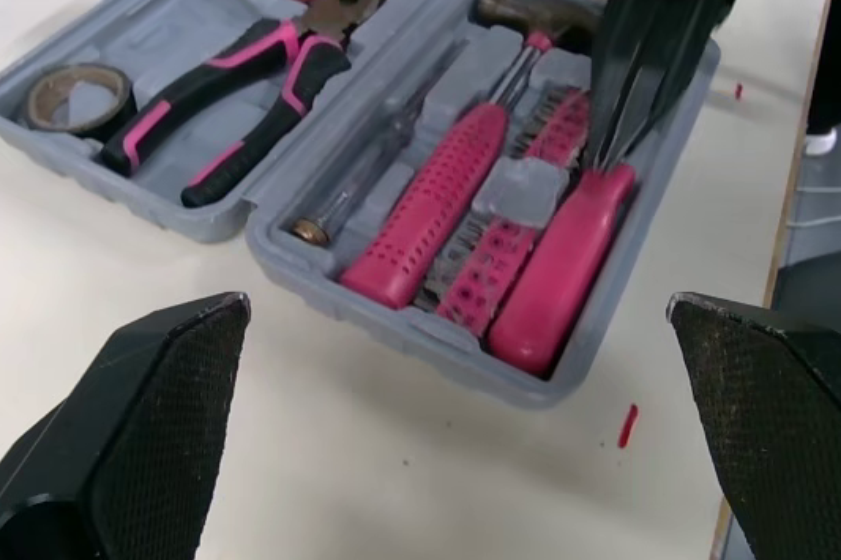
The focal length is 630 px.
width of the smooth pink handle seen at (x=526, y=336) in scene	2.2 centimeters
grip width for the tape roll seen at (x=49, y=109)	4.3 centimeters
the pliers seen at (x=305, y=44) depth estimate	26.4 centimeters
